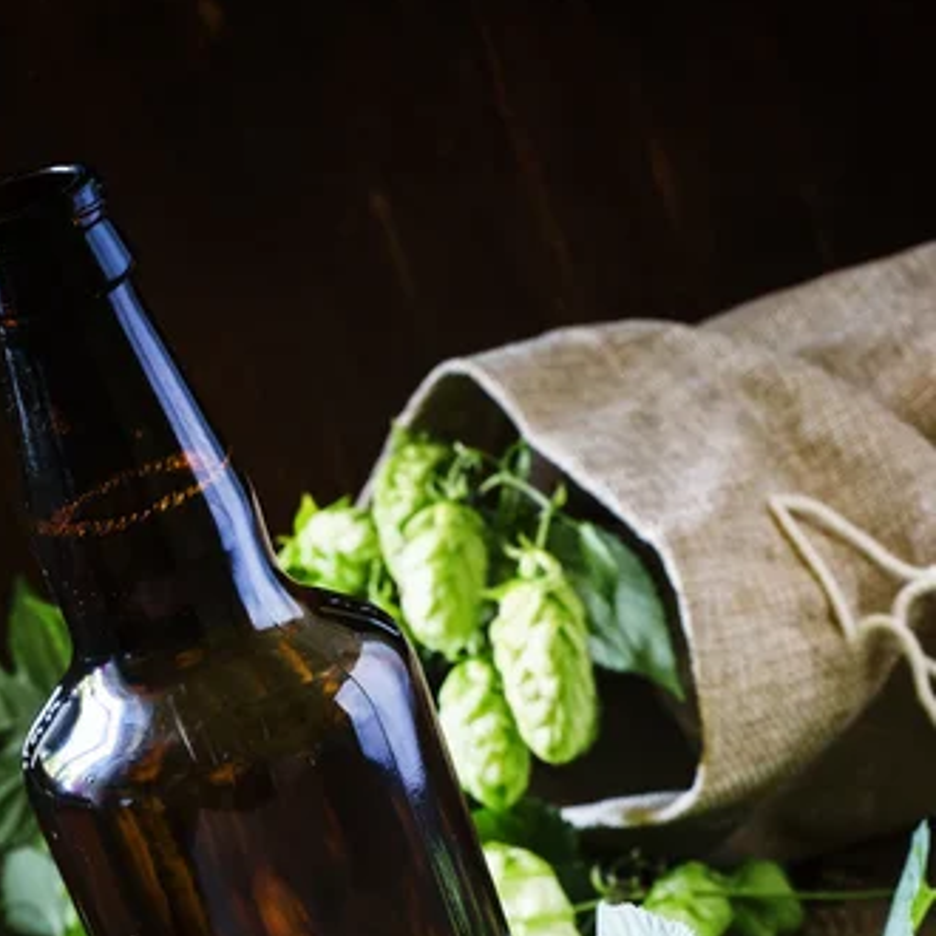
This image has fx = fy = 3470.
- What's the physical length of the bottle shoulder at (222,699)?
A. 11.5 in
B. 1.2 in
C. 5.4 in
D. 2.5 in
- D
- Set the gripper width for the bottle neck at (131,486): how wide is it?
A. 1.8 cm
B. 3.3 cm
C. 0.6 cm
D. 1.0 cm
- B
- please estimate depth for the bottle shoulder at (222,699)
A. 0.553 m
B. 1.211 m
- A
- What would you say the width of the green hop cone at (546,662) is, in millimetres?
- 20 mm
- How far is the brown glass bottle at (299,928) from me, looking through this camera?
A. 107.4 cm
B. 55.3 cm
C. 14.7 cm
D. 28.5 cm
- B
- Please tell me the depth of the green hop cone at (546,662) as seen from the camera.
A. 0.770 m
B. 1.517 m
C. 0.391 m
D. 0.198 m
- A
